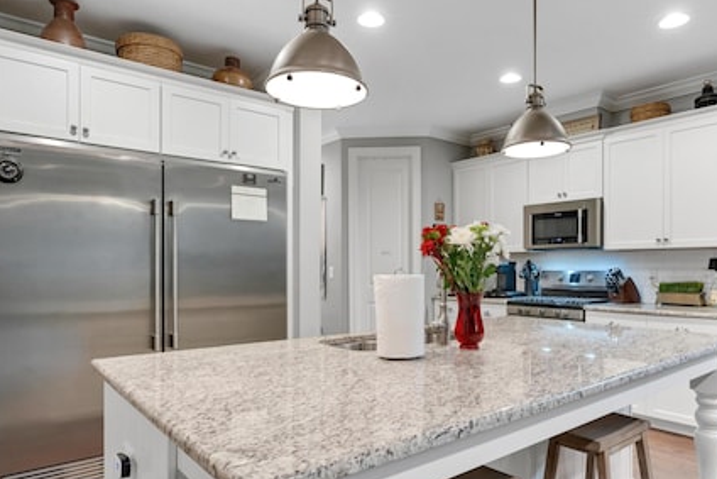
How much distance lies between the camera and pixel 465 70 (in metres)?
3.79

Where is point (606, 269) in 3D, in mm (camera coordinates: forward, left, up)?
(4374, -2182, -270)

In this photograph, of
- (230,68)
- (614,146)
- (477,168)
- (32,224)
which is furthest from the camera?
(477,168)

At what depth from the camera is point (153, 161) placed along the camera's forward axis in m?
2.93

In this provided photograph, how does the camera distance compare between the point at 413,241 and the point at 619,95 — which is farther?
the point at 413,241

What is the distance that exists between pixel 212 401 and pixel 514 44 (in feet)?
10.0

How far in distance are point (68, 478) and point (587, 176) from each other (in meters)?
4.12

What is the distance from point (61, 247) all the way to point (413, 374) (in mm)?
2048

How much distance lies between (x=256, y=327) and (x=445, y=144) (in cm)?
310

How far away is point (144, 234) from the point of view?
286 cm

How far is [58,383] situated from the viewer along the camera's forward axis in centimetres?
260

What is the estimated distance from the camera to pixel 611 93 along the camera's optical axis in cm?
420

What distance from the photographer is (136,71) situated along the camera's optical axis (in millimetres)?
2953

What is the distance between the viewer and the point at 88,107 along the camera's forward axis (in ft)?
9.12

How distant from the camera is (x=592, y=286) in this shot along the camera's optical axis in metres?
4.44

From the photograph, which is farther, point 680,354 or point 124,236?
point 124,236

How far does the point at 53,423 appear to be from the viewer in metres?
2.57

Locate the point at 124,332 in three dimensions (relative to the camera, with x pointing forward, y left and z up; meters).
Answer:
(2.78, 1.23, -0.50)

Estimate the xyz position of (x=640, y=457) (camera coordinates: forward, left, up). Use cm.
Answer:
(186, -108, -83)

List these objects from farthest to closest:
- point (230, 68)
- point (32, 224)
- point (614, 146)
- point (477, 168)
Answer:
point (477, 168)
point (614, 146)
point (230, 68)
point (32, 224)

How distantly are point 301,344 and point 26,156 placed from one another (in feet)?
5.49

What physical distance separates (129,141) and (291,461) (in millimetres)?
2551

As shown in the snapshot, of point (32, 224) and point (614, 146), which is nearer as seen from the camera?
point (32, 224)
